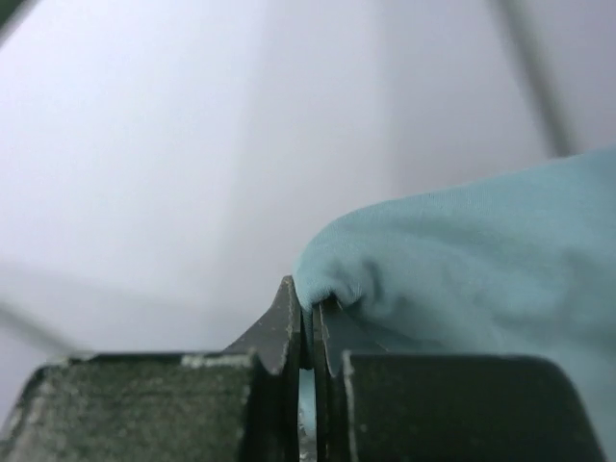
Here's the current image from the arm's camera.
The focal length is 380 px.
Given point 463,372 and point 550,55, return the one farther from the camera.
point 550,55

Checking: how far is point 217,30 from point 550,55?
52.9 cm

What's the 3D distance point 463,372 to point 508,97?
76.6 cm

Can you tell if point 508,97 is more than 150 cm away from the camera? Answer yes or no.
no

How far does point 587,146 sit from point 227,109?
63.0 cm

